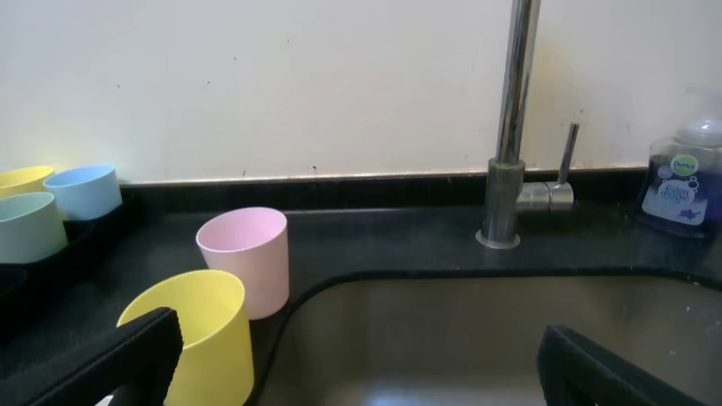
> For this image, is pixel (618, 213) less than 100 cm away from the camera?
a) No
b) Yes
b) Yes
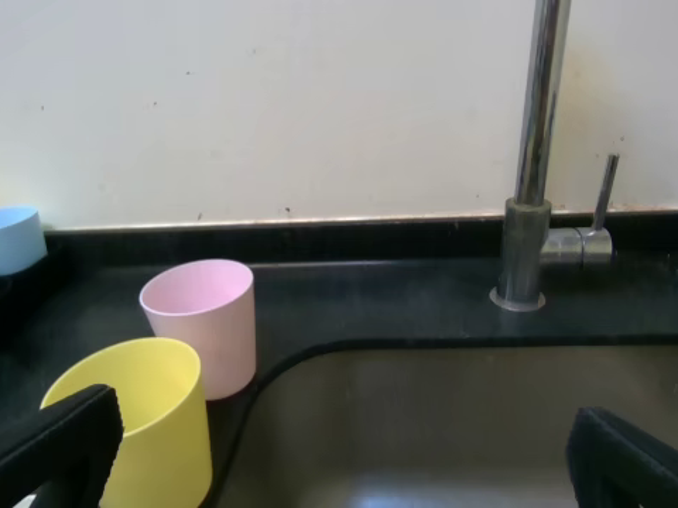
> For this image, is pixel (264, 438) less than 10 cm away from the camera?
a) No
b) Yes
a) No
